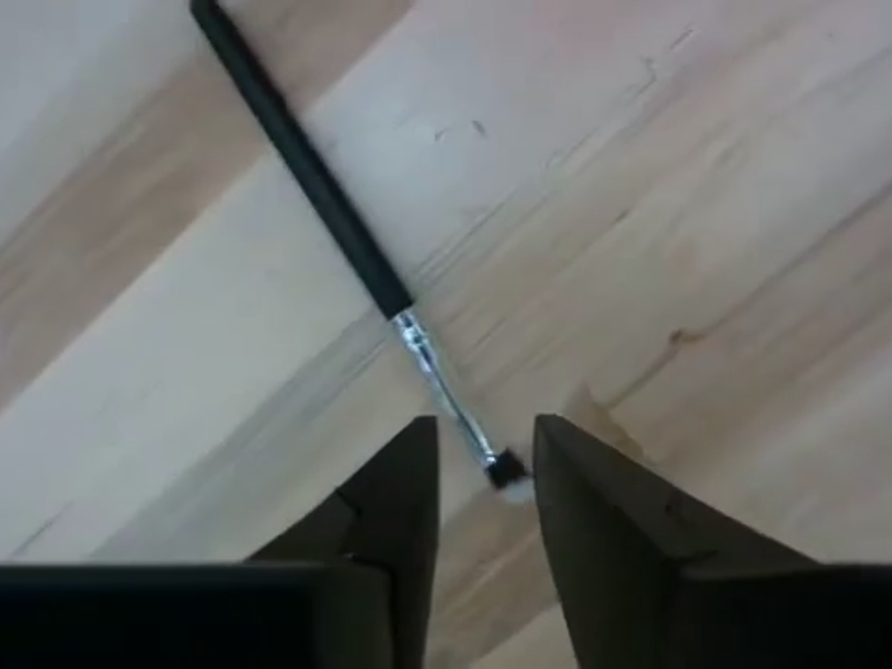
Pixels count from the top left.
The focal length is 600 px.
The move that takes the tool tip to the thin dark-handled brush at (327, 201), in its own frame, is thirty-six millimetres left, thirty-eight millimetres up and forty-five millimetres forward.
